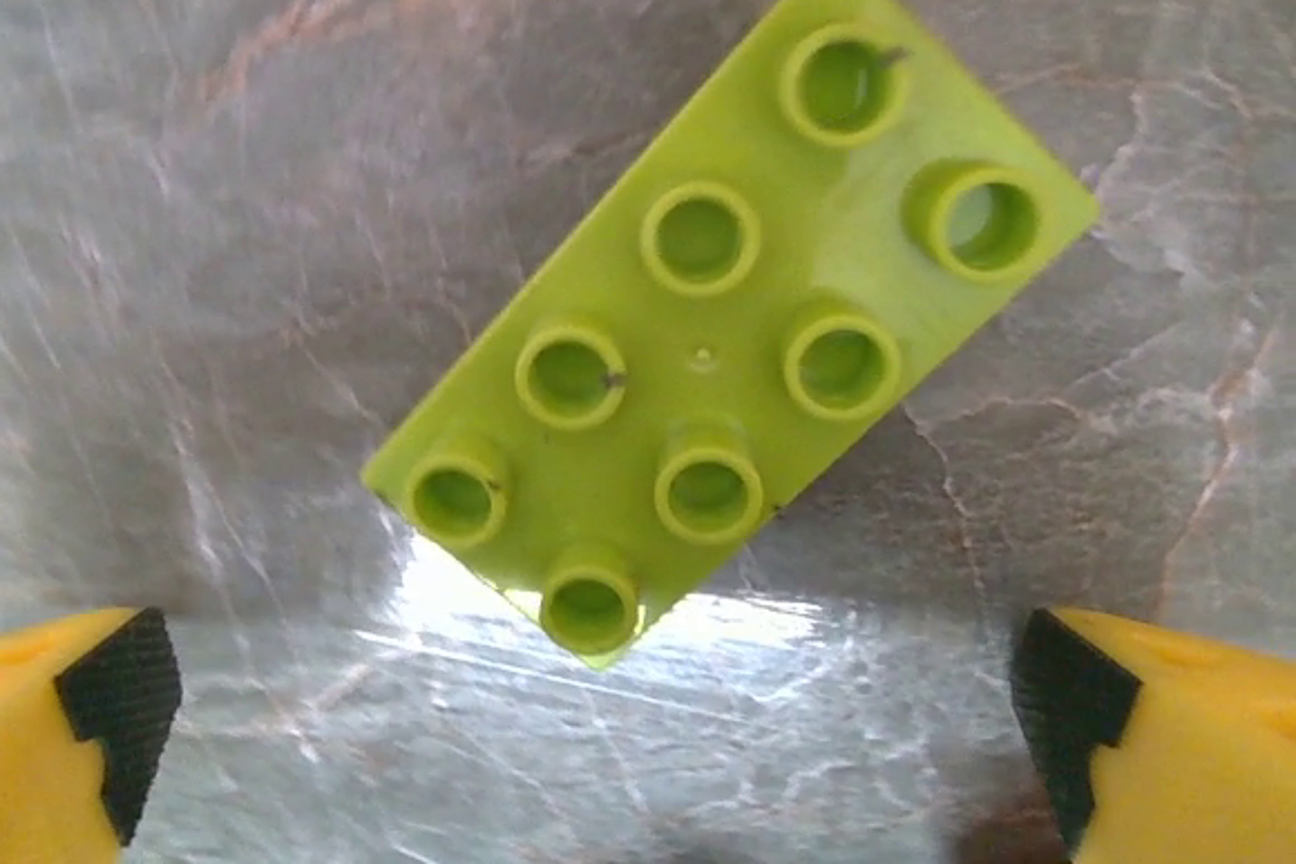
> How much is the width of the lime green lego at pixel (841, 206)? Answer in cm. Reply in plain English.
That'd be about 3.1 cm.
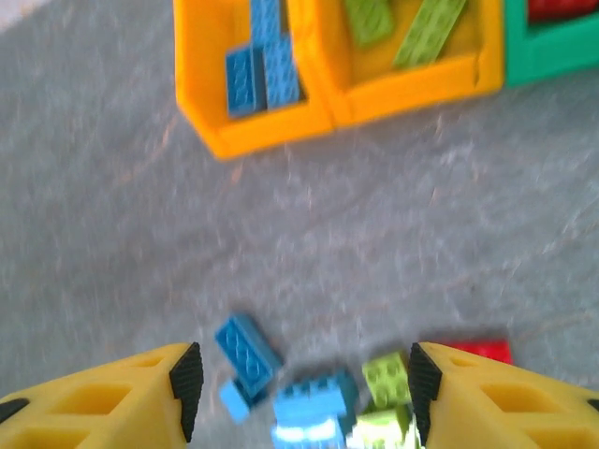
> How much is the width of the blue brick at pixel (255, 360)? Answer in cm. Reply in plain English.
That'd be about 3.8 cm.
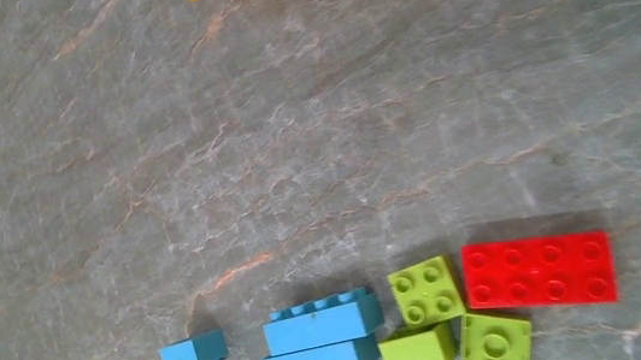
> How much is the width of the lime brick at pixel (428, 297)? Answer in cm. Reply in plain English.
That'd be about 3.3 cm.
